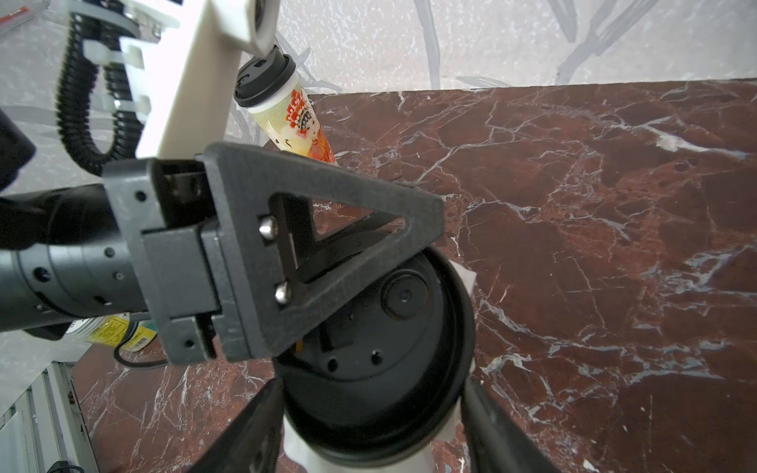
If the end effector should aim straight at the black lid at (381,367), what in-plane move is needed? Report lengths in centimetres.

Right by 0.4 centimetres; up by 0.6 centimetres

